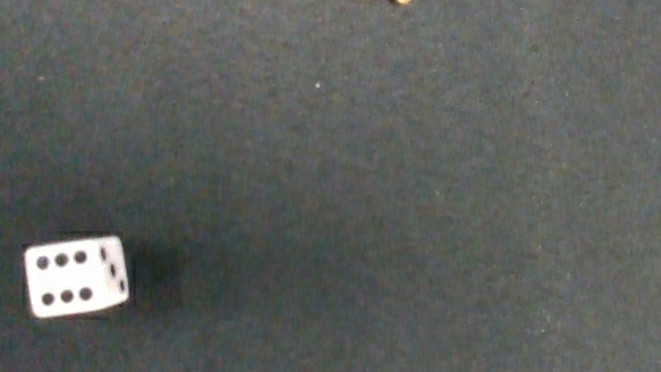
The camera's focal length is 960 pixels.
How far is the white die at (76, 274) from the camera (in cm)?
21.5
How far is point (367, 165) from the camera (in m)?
0.23
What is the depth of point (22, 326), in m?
0.23
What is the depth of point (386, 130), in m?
0.23
